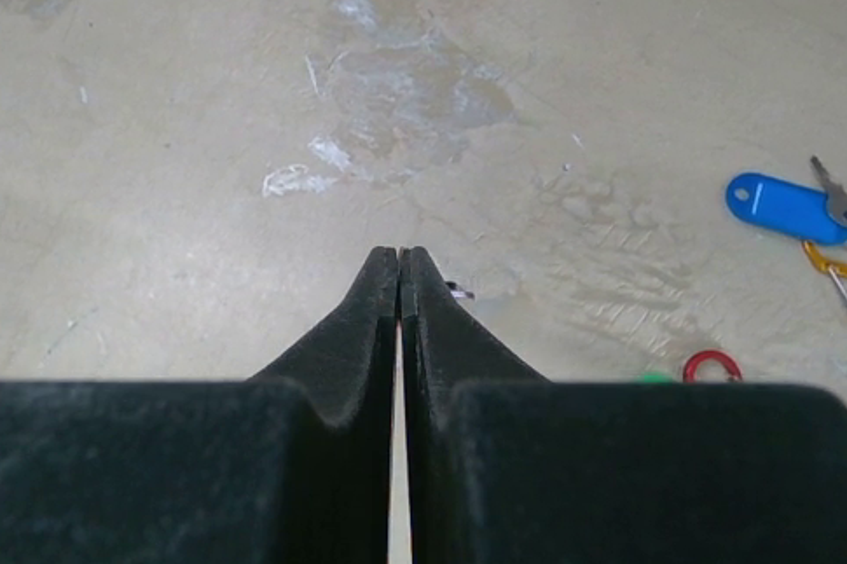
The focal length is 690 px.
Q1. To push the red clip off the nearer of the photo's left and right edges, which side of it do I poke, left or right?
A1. left

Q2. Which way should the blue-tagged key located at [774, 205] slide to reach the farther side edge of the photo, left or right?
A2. left

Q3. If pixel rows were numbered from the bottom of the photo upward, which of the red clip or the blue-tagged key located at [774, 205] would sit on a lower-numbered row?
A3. the red clip

